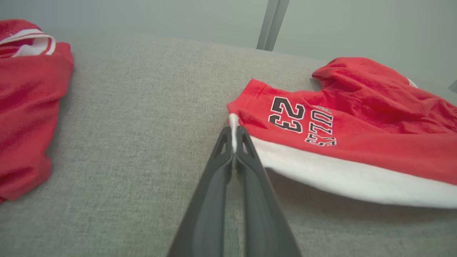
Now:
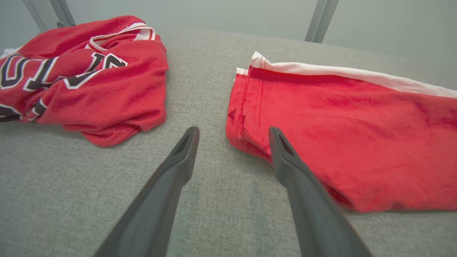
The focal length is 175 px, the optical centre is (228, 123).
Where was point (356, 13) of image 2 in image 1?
[304, 19]
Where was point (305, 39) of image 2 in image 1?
[257, 46]
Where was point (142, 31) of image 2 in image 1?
[36, 40]
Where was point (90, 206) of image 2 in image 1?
out of view
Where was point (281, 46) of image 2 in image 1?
[226, 55]
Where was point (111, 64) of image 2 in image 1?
out of view
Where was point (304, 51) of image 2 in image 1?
[251, 61]
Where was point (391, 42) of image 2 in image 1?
[336, 47]
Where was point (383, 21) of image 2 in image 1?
[328, 27]
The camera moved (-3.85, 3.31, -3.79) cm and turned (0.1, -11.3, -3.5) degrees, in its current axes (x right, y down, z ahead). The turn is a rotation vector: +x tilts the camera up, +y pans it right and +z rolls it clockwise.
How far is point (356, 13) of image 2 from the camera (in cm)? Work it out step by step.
In image 1: (304, 19)
Lens distortion: too large to triangulate
Estimated depth ≈ 56.1 cm
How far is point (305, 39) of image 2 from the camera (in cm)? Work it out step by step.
In image 1: (257, 46)
Lens distortion: small
Without the rotation = (257, 46) rotated by (-0.1, 11.3, 3.5) degrees = (299, 45)
Disparity in x = 299 - 305 = -6 px, too small to triangulate
Estimated depth ≈ 63.8 cm
